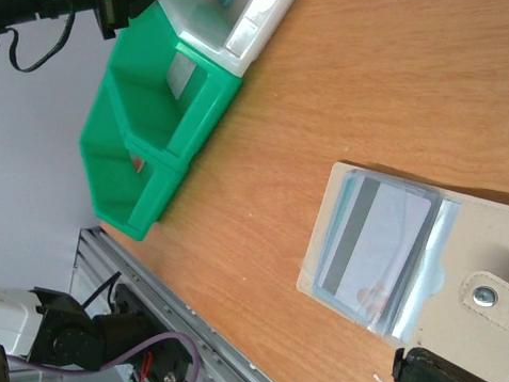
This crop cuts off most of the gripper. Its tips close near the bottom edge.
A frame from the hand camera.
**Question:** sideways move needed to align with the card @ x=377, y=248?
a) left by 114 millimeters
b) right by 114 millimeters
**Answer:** b

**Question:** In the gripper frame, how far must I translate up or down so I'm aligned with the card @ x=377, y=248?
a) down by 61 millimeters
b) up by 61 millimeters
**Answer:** a

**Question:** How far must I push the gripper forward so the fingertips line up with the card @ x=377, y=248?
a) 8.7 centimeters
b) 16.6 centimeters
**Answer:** b

